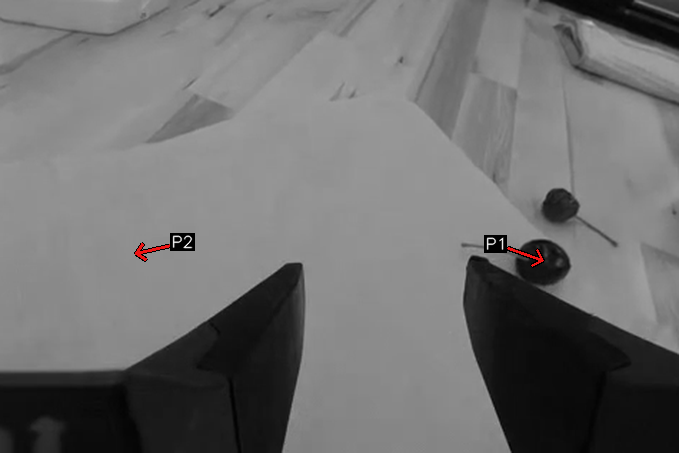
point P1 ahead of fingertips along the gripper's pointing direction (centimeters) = 11
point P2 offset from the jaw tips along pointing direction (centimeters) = 8
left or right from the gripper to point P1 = right
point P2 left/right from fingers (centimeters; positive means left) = 10
